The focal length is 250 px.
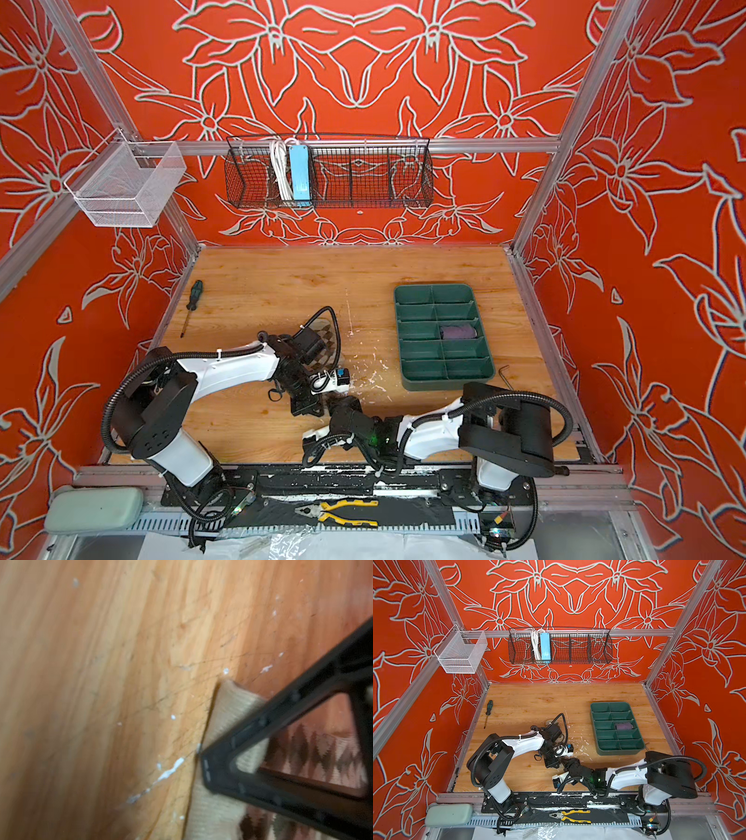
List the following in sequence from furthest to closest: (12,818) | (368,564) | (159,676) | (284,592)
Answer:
(368,564)
(284,592)
(159,676)
(12,818)

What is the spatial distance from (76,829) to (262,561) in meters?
0.14

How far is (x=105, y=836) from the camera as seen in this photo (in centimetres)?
8.7

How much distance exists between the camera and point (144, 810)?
0.312ft

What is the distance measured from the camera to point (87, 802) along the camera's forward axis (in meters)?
0.08

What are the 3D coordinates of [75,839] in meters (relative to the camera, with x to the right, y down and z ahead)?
(-0.032, 0.040, 0.082)

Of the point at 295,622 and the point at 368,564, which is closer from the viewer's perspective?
the point at 295,622

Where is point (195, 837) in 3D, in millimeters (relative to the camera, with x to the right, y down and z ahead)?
(4, 53, 102)

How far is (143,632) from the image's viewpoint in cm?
9.5

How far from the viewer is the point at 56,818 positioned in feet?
0.26

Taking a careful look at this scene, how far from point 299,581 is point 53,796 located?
0.569 feet

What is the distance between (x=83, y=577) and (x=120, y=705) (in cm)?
3.7

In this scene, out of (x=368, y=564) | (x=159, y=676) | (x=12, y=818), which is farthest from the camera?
(x=368, y=564)

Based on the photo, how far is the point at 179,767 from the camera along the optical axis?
104 mm

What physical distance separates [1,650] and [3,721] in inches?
0.64

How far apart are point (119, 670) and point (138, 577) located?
0.101 feet

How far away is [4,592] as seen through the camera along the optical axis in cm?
7.3

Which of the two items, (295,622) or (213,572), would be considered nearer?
(213,572)

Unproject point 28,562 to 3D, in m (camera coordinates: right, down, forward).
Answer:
(-0.038, -0.032, 0.076)

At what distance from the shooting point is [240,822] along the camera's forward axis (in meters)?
0.11

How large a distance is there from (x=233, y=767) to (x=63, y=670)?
0.07 metres

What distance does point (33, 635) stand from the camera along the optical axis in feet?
0.25

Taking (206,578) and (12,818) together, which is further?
(206,578)
